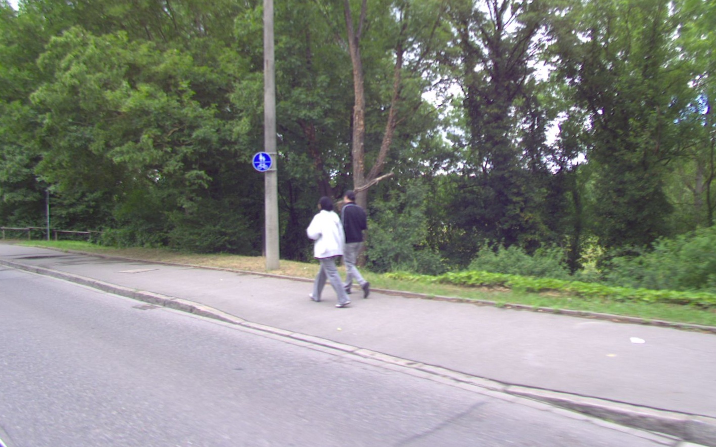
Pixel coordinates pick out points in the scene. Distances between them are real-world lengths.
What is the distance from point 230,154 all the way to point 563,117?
20654 mm

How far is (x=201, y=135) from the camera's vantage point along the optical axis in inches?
567

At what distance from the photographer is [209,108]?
17.0 metres

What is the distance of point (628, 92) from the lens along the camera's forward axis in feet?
63.0

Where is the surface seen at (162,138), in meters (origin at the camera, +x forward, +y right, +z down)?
(15.24, -5.68, -2.42)

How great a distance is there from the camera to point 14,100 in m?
16.7

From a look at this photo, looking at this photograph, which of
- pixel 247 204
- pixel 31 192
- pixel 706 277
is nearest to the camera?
pixel 706 277

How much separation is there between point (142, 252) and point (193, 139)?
8689mm

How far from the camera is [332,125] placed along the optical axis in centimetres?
1480

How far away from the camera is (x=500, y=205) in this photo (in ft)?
71.5

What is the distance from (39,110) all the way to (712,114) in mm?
29619

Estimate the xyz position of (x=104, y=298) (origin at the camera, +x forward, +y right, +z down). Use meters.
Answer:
(10.95, -5.21, 1.49)

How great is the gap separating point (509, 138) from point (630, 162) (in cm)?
508

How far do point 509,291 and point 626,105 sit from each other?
16961mm

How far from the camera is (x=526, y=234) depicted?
20.1 m

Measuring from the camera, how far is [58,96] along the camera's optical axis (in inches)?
547

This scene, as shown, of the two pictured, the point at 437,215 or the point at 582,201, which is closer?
the point at 582,201

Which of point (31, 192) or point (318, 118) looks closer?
point (318, 118)

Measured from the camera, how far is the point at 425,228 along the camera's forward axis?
1271 cm

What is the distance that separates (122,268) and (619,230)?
59.8 ft

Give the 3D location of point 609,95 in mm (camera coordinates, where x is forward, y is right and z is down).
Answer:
(23349, 12177, -6022)

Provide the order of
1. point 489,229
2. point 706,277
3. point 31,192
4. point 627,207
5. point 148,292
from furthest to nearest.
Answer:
point 31,192 → point 489,229 → point 627,207 → point 148,292 → point 706,277

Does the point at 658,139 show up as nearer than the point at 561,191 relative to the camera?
Yes
